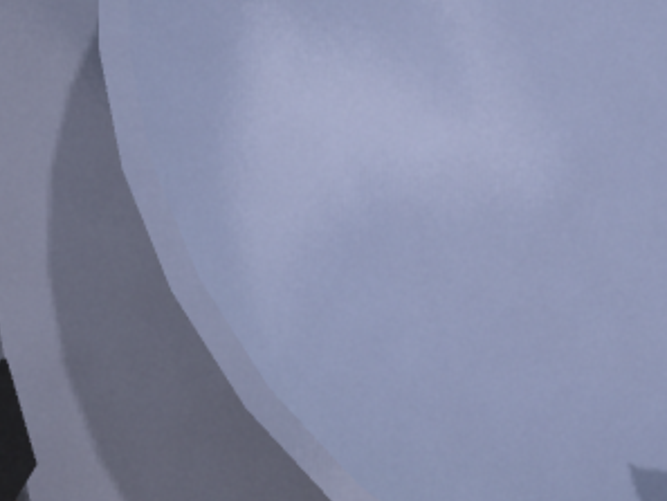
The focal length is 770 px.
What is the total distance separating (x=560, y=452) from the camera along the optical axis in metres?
0.107

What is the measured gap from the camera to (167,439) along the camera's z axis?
11.1cm

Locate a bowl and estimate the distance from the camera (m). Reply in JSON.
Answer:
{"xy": [605, 140], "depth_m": 0.134}

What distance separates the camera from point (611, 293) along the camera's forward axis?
12.6cm

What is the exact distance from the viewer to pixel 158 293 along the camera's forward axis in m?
0.116

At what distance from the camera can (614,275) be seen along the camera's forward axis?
0.127m

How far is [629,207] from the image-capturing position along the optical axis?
0.430 feet

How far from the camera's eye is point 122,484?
0.109 m
